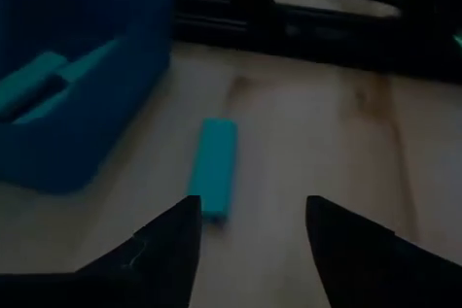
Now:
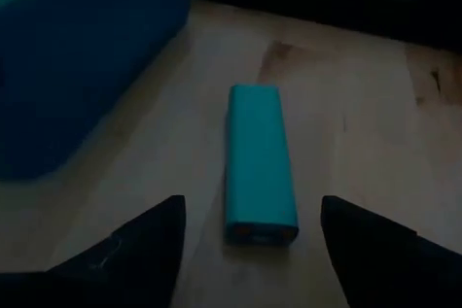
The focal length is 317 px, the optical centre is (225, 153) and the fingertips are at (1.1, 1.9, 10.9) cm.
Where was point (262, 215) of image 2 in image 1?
[210, 207]
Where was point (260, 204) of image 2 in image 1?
[210, 201]
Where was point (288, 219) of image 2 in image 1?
[225, 209]
